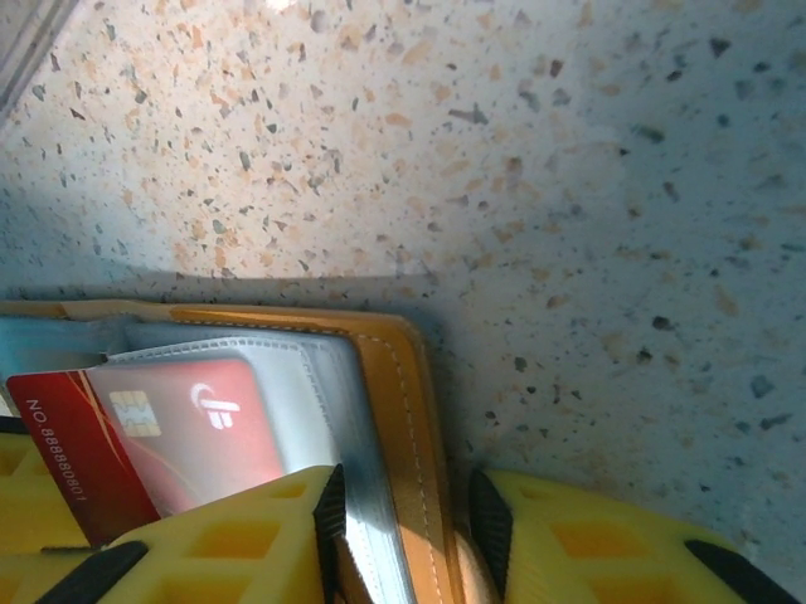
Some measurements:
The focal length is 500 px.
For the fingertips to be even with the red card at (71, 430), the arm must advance 1.8 centimetres.
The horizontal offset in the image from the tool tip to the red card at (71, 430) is 7.7 centimetres to the left.
